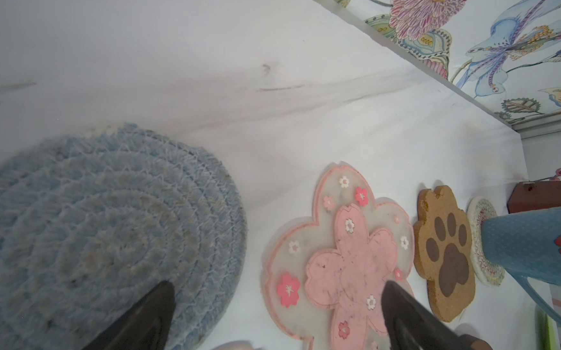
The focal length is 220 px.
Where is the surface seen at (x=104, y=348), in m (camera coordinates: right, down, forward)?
(-0.050, 0.046, 0.061)

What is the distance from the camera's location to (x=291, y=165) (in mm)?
150

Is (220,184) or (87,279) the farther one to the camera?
(220,184)

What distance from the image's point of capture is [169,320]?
93mm

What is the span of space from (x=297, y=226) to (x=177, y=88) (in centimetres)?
10.5

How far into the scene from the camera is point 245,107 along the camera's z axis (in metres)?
0.137

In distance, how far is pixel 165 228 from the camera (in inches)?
4.07

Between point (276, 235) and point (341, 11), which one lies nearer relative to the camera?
point (276, 235)

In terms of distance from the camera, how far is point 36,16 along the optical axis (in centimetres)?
9.1

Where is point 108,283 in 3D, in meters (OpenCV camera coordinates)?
(-0.072, 0.042, 0.090)

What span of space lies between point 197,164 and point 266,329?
9.5 centimetres

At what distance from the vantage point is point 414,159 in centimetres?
23.2

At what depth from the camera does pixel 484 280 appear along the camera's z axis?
0.882 feet

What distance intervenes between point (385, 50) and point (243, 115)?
0.627 ft

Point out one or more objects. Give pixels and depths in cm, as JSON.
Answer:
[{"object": "grey coaster", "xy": [99, 225], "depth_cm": 9.1}]

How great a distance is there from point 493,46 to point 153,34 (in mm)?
433

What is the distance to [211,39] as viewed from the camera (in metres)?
0.132

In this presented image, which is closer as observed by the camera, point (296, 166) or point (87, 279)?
point (87, 279)
